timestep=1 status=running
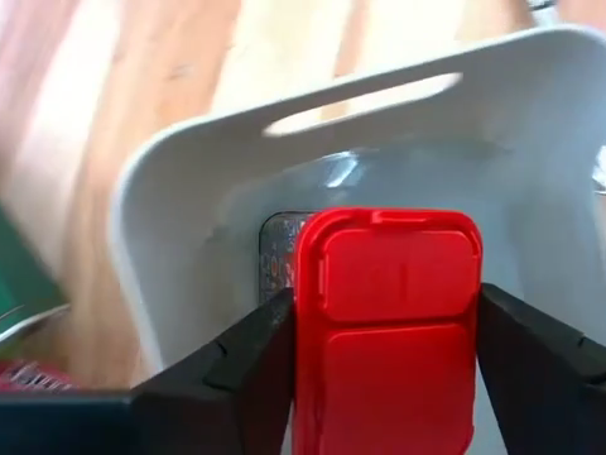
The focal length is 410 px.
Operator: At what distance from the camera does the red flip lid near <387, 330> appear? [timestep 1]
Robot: 0.091 m.
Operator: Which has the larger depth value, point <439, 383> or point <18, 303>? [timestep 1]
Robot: Point <18, 303>.
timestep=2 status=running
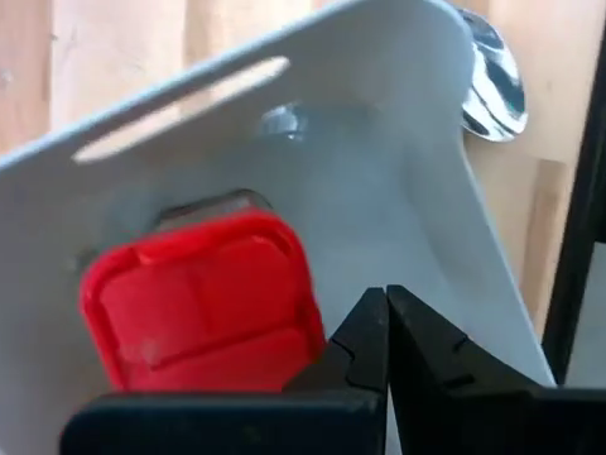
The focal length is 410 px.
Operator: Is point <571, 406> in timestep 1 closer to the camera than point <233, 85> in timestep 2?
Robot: Yes.
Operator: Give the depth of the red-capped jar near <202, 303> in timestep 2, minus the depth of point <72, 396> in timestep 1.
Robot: 0.051 m.
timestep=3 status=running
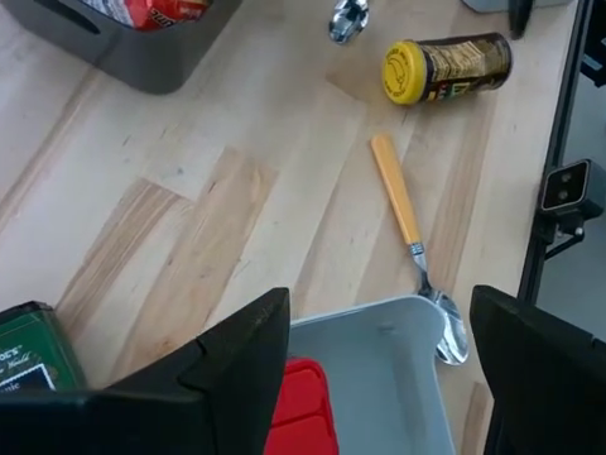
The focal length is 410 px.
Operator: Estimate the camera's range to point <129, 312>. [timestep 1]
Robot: 0.180 m.
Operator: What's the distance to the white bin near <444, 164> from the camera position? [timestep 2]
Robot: 0.134 m.
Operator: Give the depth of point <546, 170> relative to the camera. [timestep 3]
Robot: 0.378 m.
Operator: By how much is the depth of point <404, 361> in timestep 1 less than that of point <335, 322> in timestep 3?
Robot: 0.170 m.
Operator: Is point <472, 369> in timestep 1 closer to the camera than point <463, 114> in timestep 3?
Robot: Yes.
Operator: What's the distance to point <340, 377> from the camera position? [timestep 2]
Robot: 0.061 m.
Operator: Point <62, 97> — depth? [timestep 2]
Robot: 0.158 m.
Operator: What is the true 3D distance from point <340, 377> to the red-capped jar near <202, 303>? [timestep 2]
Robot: 0.039 m.
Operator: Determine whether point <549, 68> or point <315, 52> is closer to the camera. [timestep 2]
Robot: Point <315, 52>.
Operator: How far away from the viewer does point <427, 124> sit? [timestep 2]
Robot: 0.134 m.
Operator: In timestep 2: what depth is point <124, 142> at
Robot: 0.162 m.
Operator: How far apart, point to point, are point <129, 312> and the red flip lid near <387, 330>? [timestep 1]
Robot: 0.128 m.
